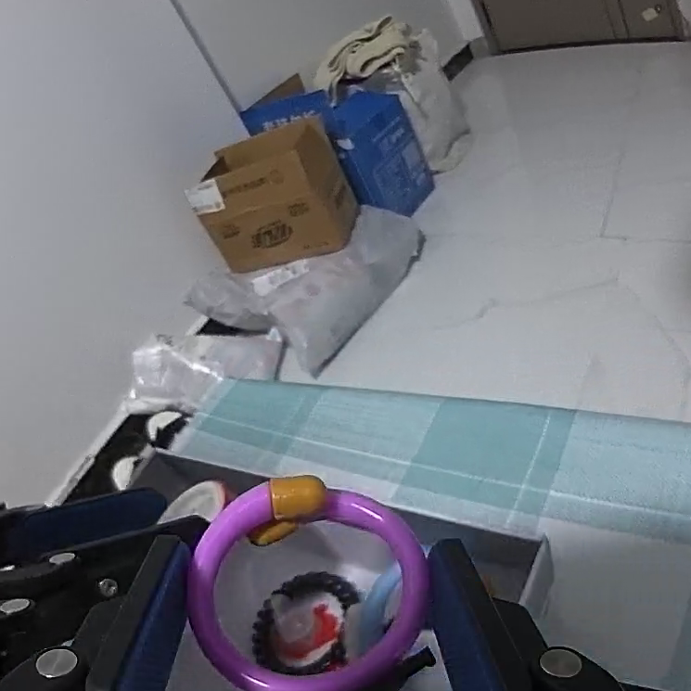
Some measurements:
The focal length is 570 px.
Down or up: in the picture, where is the box near (274,199) compared with the plastic bag near (175,375)? up
Should the plastic bag near (175,375) be moved right or left so that it lands in the horizontal middle of the photo? right
At a 5 in opening, is the box near (274,199) too wide for the gripper fingers? Reply YES or NO. YES
